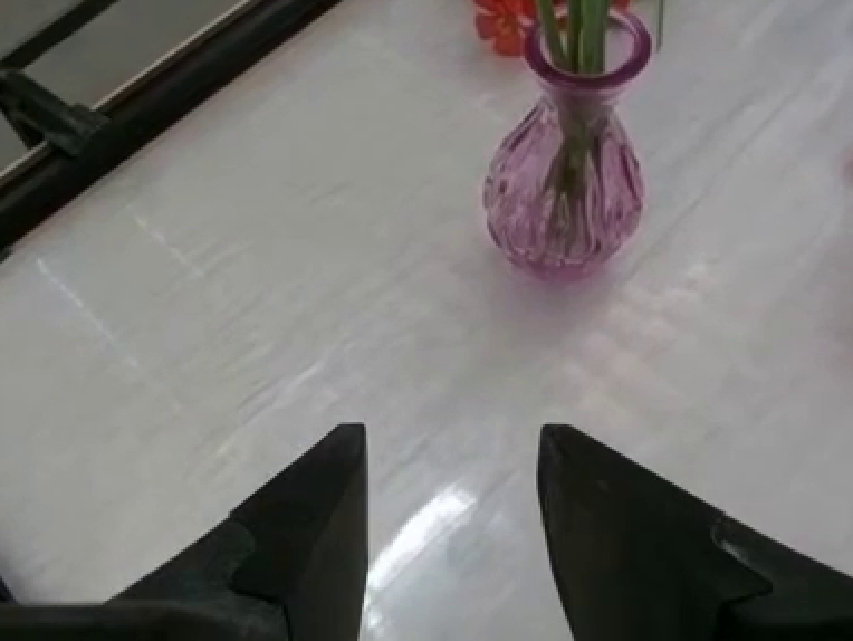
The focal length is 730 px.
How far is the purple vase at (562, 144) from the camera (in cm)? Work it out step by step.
Real size ≈ 4.5 cm
Opposite edges: (504, 141), (631, 148)
Size in the image = √((631 − 504)² + (148 − 141)²) = 127 px
Distance = focal length × real size ÷ size in the image = 730 × 4.5 ÷ 127 = 25.9 cm
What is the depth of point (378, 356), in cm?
29.7
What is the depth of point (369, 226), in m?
0.33
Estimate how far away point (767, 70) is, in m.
0.34
